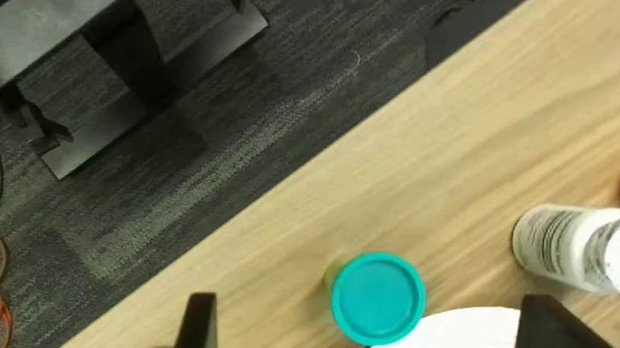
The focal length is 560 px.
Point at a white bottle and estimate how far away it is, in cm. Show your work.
Position in the image: (607, 250)
Edges: (590, 291), (602, 209)
Size in the image = √((602 − 590)² + (291 − 209)²) = 83 px
Physical size ≈ 4.3 cm
Depth = focal length × physical size / size in the image = 560 × 4.3 / 83 = 29.0 cm
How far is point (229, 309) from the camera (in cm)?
34.5
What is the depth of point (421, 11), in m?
1.403
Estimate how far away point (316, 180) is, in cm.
34.2
